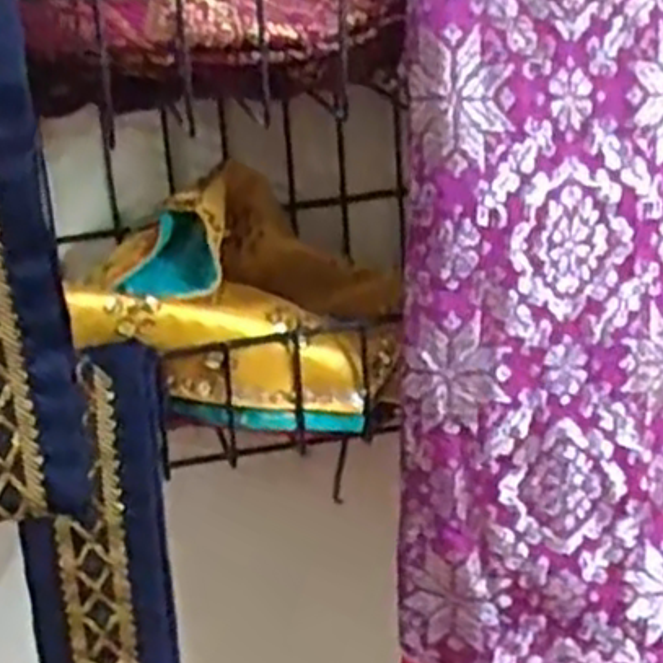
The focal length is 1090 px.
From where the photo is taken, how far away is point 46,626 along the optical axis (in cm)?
38.7

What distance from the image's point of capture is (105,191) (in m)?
0.464

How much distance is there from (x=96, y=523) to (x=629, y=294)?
207 mm

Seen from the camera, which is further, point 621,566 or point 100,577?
point 621,566

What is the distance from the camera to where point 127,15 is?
34.0 centimetres

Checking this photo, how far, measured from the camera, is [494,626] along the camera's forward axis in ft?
1.440

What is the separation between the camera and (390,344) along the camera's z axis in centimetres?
40.9

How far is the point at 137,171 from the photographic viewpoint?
18.29 inches

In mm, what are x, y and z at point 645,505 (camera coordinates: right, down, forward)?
(120, 66, 432)

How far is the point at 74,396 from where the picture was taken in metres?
0.355

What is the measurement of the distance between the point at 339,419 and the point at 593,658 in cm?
14.4

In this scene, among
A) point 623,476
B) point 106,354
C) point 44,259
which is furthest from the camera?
point 623,476

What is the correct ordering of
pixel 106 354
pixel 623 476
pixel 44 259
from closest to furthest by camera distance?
pixel 44 259 < pixel 106 354 < pixel 623 476

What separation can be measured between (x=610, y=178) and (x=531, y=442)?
0.329 feet

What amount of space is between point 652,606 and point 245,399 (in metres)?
0.184

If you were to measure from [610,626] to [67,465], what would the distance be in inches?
8.90

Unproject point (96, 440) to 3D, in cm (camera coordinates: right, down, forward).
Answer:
(-7.9, 3.7, 36.5)

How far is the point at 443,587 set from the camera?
433 millimetres

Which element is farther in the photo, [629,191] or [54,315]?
[629,191]

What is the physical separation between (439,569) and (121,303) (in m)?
0.161

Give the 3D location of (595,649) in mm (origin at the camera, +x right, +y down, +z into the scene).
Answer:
(104, 125, 447)

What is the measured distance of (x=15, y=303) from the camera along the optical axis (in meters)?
0.334

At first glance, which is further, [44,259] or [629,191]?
[629,191]
